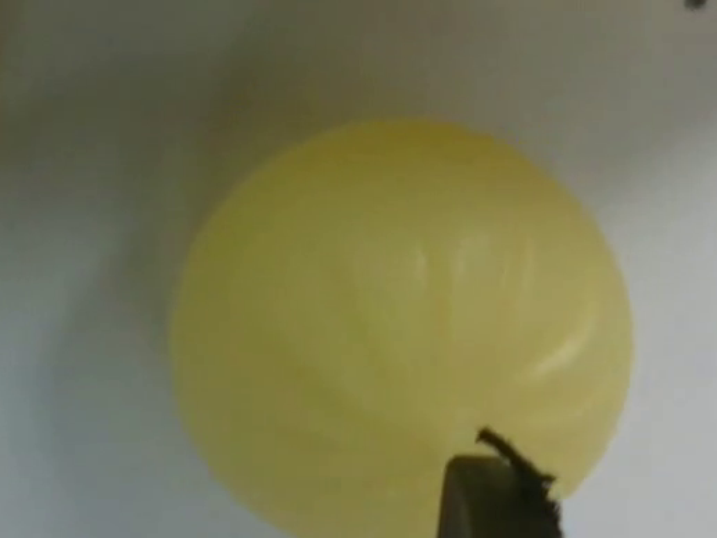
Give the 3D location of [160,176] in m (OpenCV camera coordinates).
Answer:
(-0.025, -0.012, 0.160)

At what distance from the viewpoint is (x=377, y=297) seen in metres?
0.131

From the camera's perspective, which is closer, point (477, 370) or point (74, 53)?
point (477, 370)

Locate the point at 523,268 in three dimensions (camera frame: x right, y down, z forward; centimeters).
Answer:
(1.7, 0.0, 13.4)

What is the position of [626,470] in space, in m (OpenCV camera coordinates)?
(0.036, 0.028, 0.182)

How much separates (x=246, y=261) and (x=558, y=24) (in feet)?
0.192

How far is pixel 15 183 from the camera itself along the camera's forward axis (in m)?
0.156

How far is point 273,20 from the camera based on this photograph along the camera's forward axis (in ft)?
0.523

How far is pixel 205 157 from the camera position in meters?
0.161

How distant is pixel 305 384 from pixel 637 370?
0.212 feet

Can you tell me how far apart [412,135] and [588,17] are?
2.9cm

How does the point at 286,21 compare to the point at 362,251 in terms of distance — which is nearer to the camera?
the point at 362,251

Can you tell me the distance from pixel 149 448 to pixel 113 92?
0.157 ft

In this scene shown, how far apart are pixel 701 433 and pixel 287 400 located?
0.075 m

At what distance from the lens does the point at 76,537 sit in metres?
0.167

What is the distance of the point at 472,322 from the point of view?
0.132 m

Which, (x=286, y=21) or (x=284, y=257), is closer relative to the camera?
(x=284, y=257)

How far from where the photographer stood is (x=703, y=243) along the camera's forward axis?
7.02 inches

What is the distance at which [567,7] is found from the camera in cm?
16.8

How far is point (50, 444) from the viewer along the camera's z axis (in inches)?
6.44
